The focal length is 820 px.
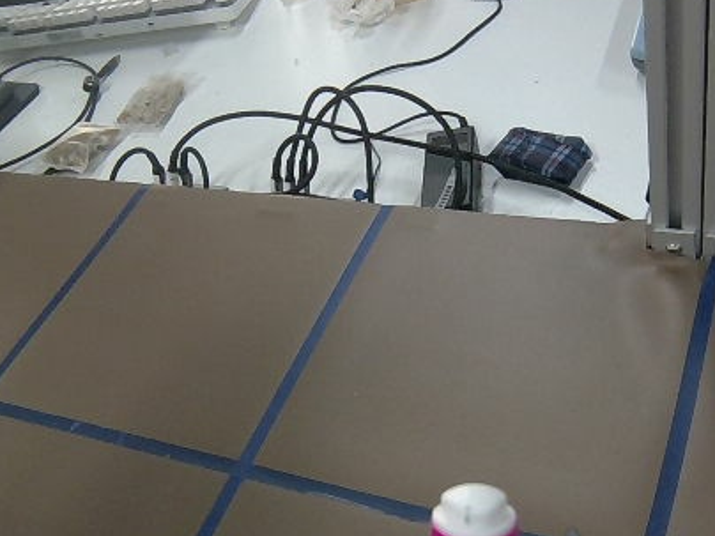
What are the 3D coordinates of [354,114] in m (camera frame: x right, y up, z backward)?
(-0.002, 0.157, -0.853)

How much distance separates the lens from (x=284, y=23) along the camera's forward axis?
1.049 metres

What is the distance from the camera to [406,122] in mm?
813

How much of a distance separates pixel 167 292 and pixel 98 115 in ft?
1.490

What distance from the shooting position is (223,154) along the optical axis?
0.876 m

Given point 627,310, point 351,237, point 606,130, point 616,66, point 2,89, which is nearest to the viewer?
point 627,310

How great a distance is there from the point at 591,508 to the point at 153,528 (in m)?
0.259

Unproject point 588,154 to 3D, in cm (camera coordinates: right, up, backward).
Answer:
(20.0, 9.8, -70.6)

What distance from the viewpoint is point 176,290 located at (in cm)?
64.2

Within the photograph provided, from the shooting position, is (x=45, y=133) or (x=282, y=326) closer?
(x=282, y=326)

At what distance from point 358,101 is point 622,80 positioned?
26.7 cm

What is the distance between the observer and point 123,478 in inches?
20.89

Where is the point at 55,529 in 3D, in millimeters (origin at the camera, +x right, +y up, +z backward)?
(-187, -163, -517)

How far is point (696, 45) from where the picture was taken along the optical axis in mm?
409

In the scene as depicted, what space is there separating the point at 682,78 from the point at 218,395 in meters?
0.346

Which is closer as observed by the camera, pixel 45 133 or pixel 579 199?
pixel 579 199

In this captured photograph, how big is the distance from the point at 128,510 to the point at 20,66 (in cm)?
85.5

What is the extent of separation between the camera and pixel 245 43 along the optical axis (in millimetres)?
1044

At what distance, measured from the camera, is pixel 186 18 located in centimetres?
109.6

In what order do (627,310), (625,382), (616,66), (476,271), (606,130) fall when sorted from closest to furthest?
(625,382) < (627,310) < (476,271) < (606,130) < (616,66)

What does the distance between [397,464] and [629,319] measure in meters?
0.168

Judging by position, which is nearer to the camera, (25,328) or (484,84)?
(25,328)

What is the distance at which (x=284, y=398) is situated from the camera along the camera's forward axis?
1.766 ft
